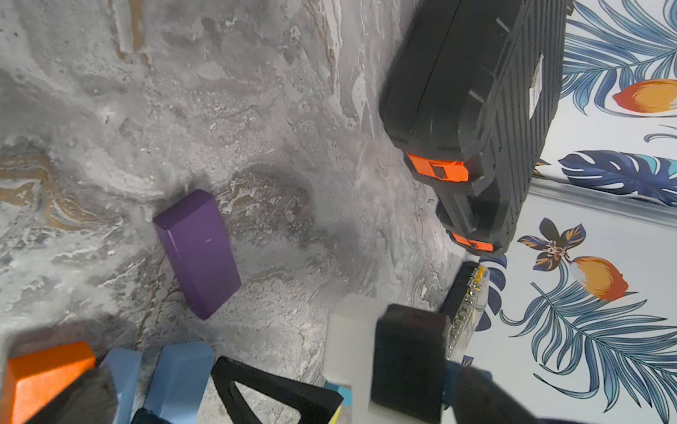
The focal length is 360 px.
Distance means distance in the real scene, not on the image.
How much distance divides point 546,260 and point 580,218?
0.109m

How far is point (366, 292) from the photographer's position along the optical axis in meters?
0.393

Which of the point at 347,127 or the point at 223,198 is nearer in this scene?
the point at 223,198

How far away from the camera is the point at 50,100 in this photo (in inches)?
4.49

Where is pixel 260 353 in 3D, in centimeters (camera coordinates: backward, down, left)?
(-26.5, 9.6, 5.9)

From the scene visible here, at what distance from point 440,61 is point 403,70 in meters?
0.030

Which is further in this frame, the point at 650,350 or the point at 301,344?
the point at 650,350

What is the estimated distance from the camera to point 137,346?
0.174 meters

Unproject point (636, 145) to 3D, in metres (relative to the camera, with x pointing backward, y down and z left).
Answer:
(-0.677, -0.107, -0.484)

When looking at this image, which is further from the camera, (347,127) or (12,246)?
(347,127)

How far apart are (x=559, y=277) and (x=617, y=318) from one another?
0.106 meters

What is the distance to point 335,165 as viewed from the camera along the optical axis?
11.03 inches

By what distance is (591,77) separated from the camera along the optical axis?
580 millimetres

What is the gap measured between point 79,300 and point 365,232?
0.251 m

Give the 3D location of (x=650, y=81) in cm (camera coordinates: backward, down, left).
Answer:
(-55.1, -16.8, -41.5)

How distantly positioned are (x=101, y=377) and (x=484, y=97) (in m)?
0.278

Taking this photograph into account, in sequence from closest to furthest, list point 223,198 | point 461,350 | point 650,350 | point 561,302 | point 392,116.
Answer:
point 223,198 → point 392,116 → point 461,350 → point 650,350 → point 561,302

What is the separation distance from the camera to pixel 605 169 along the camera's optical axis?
0.779m

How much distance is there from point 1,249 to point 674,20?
25.28 inches

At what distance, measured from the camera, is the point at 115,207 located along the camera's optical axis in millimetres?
145

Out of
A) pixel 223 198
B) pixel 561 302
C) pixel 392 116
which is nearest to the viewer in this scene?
pixel 223 198

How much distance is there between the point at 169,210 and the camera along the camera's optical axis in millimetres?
164

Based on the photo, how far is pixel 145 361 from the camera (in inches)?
7.13
